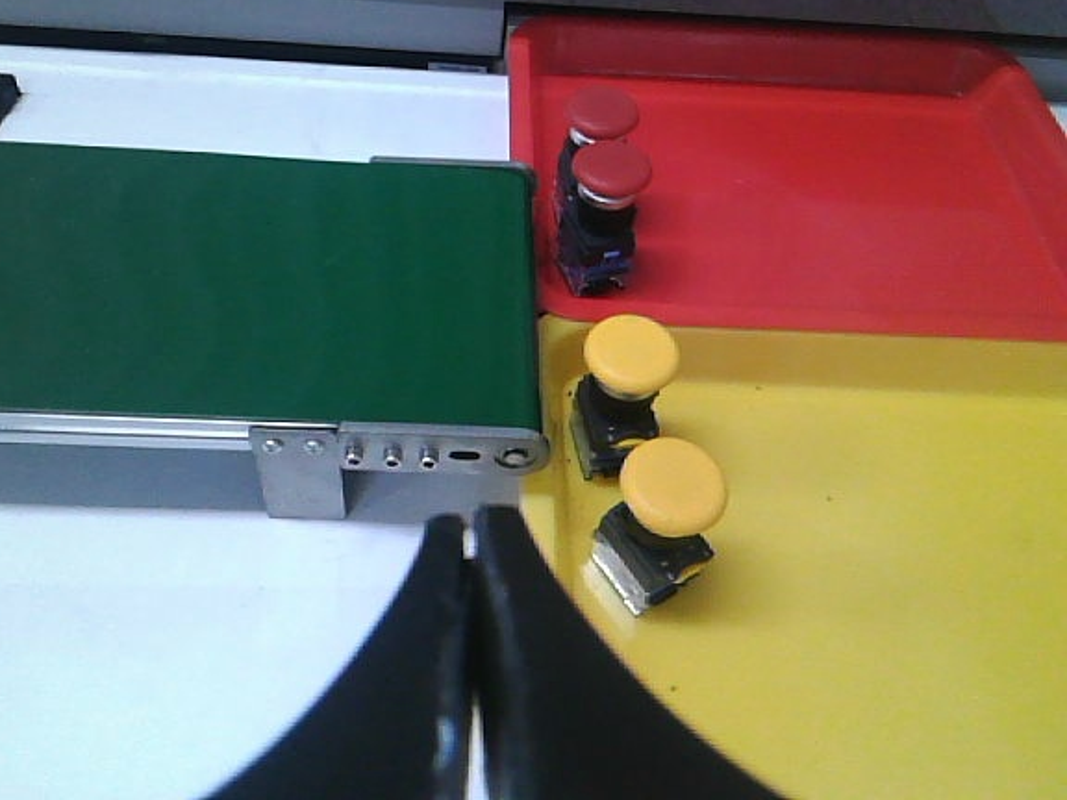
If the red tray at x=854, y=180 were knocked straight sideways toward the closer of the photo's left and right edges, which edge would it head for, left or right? right
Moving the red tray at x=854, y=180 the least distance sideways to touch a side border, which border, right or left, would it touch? right
